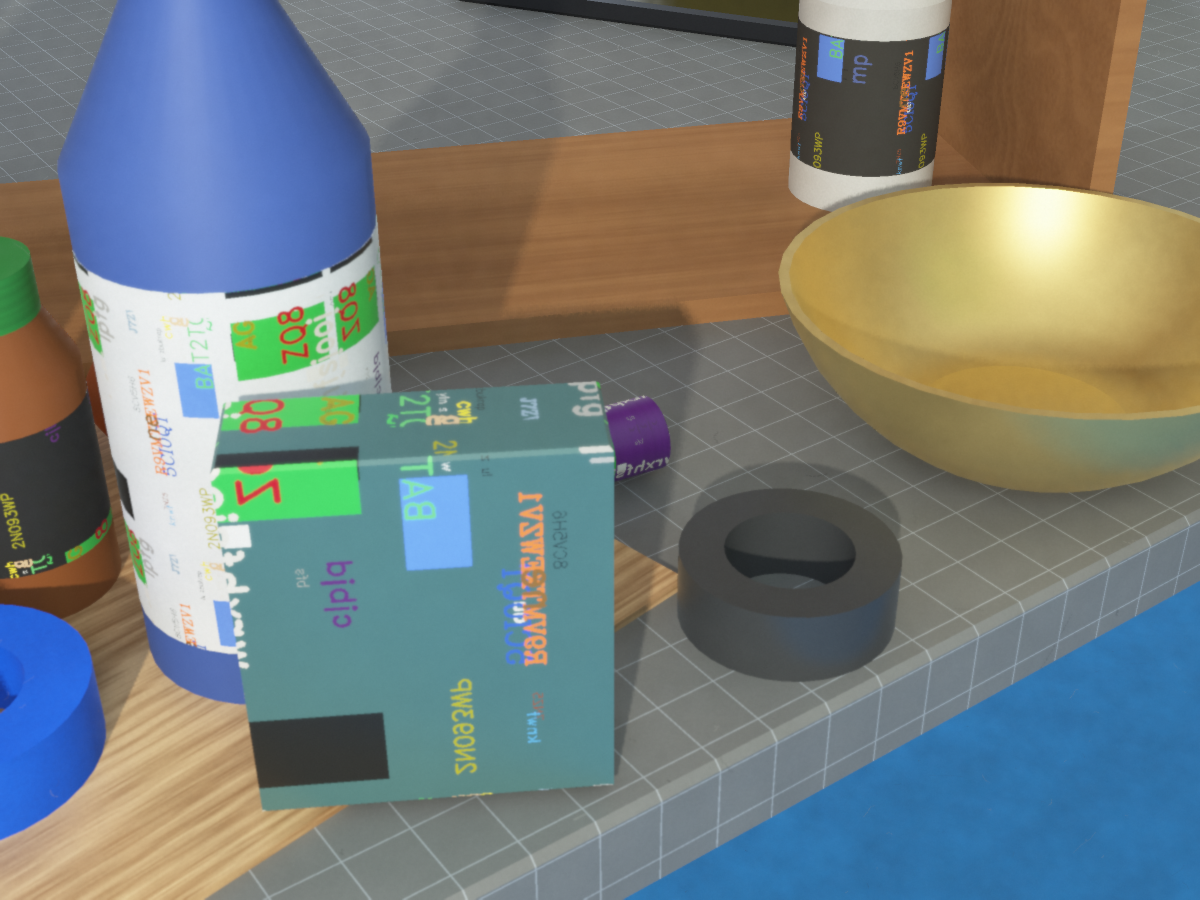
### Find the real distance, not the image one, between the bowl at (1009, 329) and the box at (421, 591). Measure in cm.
26 cm

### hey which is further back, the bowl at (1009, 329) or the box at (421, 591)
the bowl

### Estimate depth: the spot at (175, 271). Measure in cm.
31 cm

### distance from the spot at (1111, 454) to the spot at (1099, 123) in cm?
17 cm

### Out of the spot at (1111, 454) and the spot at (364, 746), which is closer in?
the spot at (364, 746)

